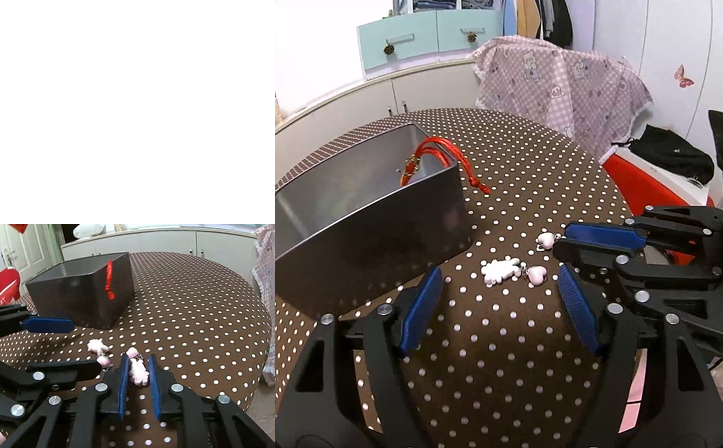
Which sits closer to the camera, the dotted tabletop located at (x=188, y=320) or the surface at (x=114, y=435), in this frame?
(1) the dotted tabletop located at (x=188, y=320)
(2) the surface at (x=114, y=435)
Answer: (2) the surface at (x=114, y=435)
Is the surface at (x=57, y=397) nearer the camera than the surface at (x=249, y=397), or is it the reverse?
(1) the surface at (x=249, y=397)
(2) the surface at (x=57, y=397)
Answer: (2) the surface at (x=57, y=397)
How far is the surface at (x=35, y=287) from where the picture was taken?
(1) 4.4 centimetres
(2) 17.0 centimetres
(3) 10.8 centimetres
(4) 6.9 centimetres
Answer: (2) 17.0 centimetres
Checking: how far is the surface at (x=88, y=441) from the dotted tabletop located at (x=188, y=320)?
(1) 15.2 centimetres
(2) 7.5 centimetres
Answer: (1) 15.2 centimetres
How far off is the surface at (x=164, y=397) from whoever took this picture?
(1) 1.6 centimetres
(2) 7.8 centimetres
(3) 3.5 centimetres
Answer: (2) 7.8 centimetres
